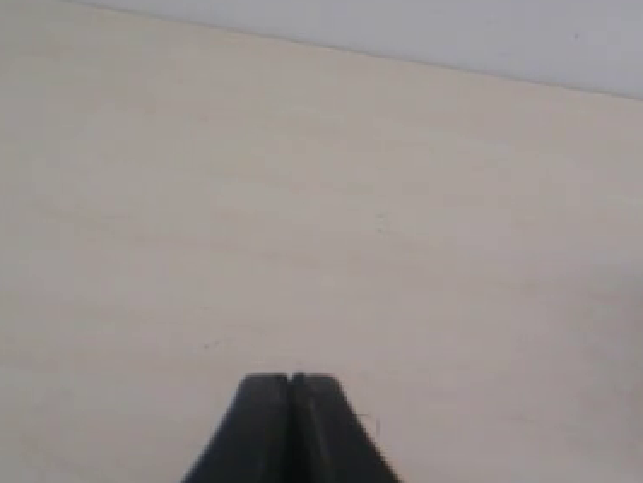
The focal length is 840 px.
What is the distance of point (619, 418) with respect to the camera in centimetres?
39.0

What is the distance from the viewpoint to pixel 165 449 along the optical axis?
330mm

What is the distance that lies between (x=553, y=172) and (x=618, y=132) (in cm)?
9.6

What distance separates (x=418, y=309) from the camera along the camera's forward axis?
42.5cm

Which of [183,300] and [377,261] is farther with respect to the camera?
[377,261]

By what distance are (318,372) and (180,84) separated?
0.27m

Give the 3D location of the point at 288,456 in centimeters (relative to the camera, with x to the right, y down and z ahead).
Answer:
(-0.4, 2.4, 9.5)

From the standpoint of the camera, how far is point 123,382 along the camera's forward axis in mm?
353

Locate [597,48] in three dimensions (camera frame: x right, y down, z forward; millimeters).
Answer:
(211, -148, 653)

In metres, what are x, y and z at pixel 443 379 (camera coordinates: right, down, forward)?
(0.056, 0.063, 0.389)

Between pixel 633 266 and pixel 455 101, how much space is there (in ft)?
0.62

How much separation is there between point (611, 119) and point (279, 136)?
0.27 metres

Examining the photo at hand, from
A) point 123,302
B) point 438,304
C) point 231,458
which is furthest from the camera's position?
point 438,304

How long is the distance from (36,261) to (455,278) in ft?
0.70

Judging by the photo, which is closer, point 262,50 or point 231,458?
point 231,458

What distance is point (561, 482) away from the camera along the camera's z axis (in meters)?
0.35

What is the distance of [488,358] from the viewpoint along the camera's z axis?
15.93 inches

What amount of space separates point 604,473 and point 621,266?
158 mm

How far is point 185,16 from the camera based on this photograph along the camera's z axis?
64.6 cm

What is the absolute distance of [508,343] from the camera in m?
0.42

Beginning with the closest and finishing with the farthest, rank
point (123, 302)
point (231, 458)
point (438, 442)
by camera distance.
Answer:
point (231, 458)
point (438, 442)
point (123, 302)

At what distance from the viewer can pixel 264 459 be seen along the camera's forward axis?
0.299 ft

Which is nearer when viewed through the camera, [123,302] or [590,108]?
[123,302]
